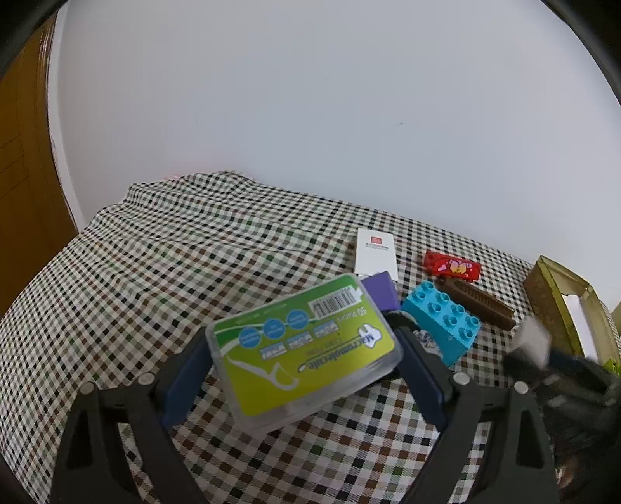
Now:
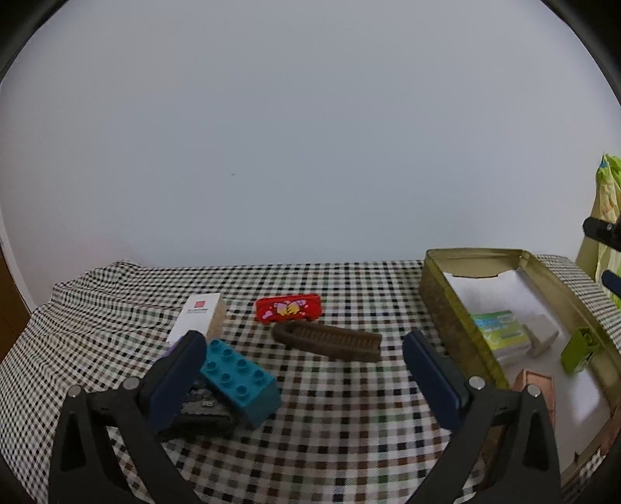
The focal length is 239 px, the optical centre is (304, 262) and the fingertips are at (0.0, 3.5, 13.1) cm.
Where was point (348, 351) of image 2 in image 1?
[499, 317]
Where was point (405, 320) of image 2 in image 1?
[519, 304]
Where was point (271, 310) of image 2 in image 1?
[446, 265]
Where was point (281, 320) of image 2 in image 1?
[449, 276]
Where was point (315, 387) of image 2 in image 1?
[476, 341]
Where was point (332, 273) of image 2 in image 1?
[464, 245]
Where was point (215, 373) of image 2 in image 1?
[438, 314]
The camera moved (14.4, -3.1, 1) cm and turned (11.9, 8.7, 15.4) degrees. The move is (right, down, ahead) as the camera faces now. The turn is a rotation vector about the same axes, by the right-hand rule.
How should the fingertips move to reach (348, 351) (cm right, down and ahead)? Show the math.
Match in image 1: (499, 317)
Lens distortion: too large to triangulate
Depth by eye ~ 18.7 cm
Right of the camera ~ 3.7 cm
Down from the camera ~ 7.4 cm
From the fingertips = (right, down, depth) - fingertips = (3.7, 7.4, 18.7) - (0.0, 3.5, 13.1) = (3.7, 3.9, 5.6) cm
Would the fingertips close on that exact spot? no
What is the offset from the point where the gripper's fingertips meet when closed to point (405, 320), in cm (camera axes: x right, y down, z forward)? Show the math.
Match in image 1: (519, 304)
Lens distortion: too large to triangulate
Depth by eye ~ 22.9 cm
Right of the camera ~ 10.6 cm
Down from the camera ~ 6.0 cm
From the fingertips = (right, down, depth) - fingertips = (10.6, 6.0, 22.9) - (0.0, 3.5, 13.1) = (10.6, 2.5, 9.8) cm
Would the fingertips close on that exact spot? no
